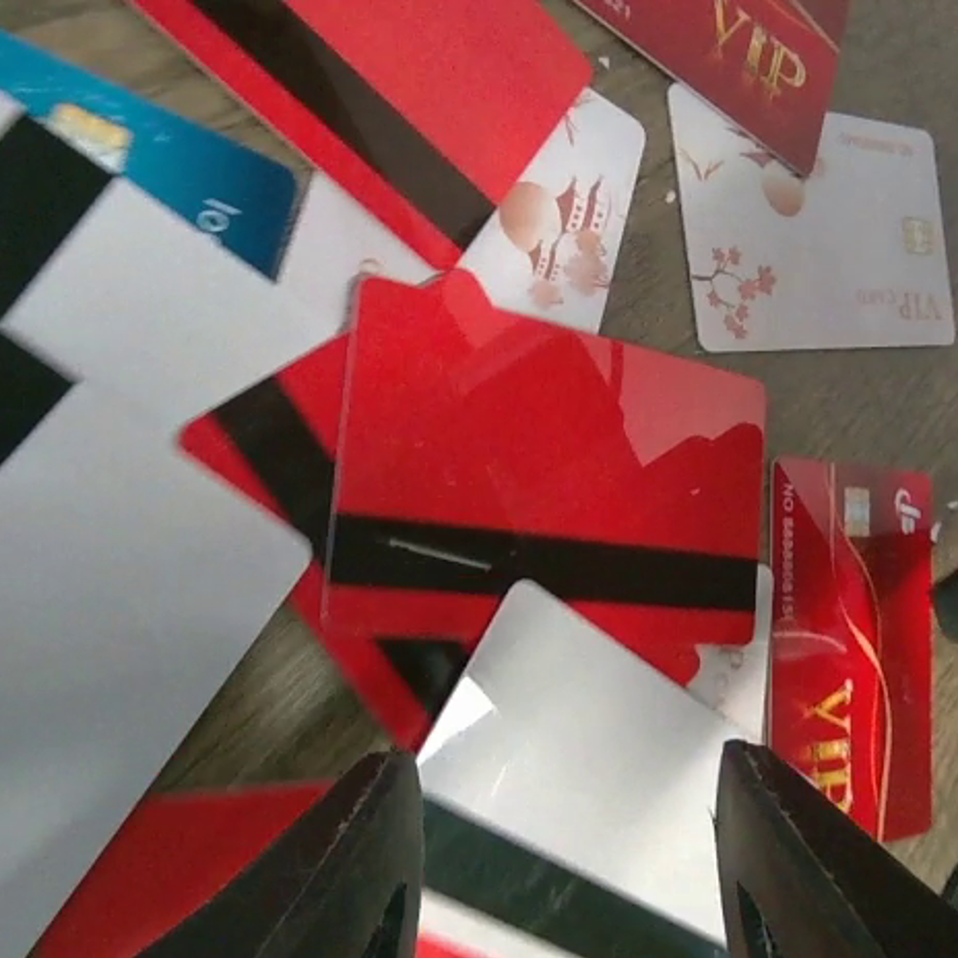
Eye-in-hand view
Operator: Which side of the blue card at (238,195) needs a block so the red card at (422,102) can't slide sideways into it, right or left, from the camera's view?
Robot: right
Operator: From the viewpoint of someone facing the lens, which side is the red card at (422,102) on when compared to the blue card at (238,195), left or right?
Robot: left
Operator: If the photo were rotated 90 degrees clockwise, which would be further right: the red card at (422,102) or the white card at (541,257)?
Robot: the red card
